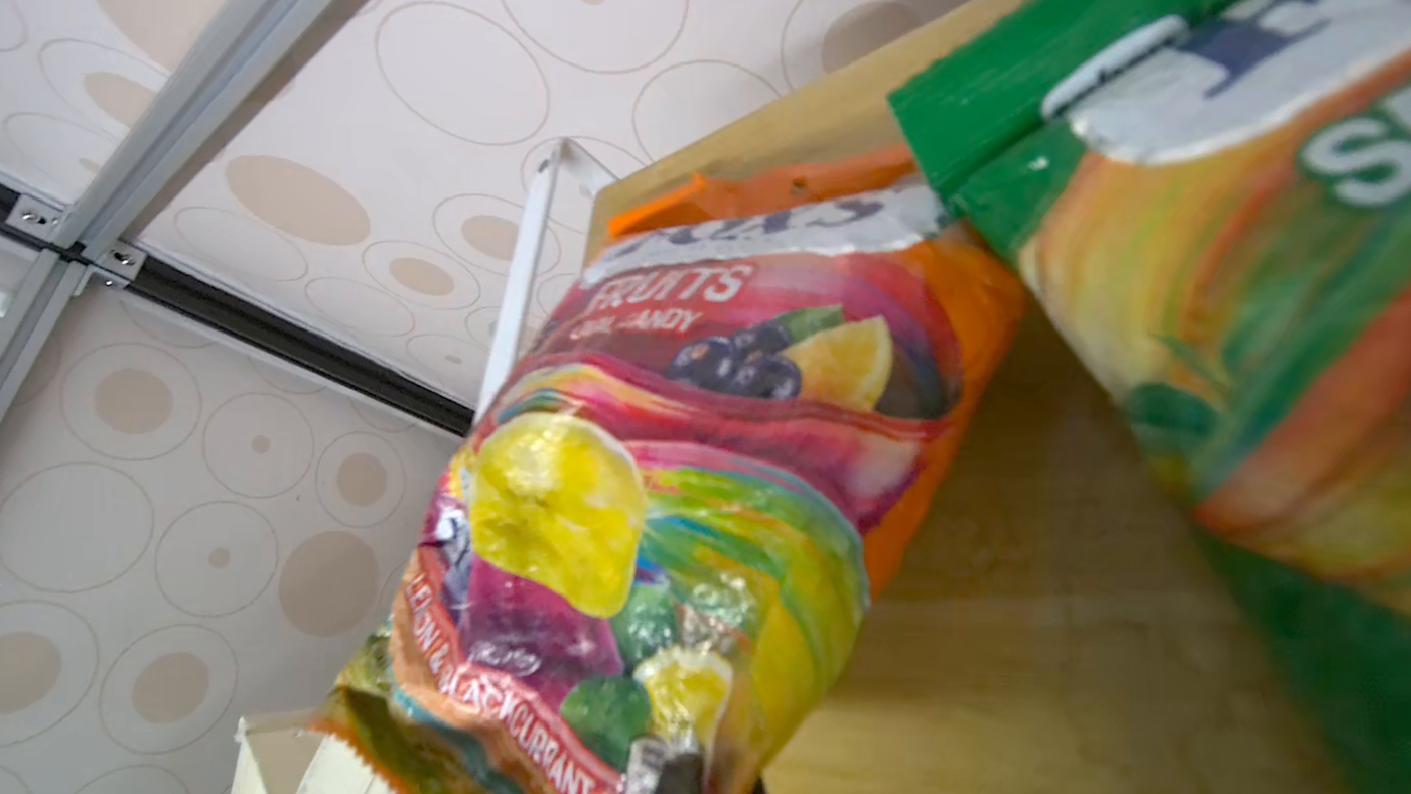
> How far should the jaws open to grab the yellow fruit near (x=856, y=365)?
1.4 centimeters
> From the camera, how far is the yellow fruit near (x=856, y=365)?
9.9 centimeters
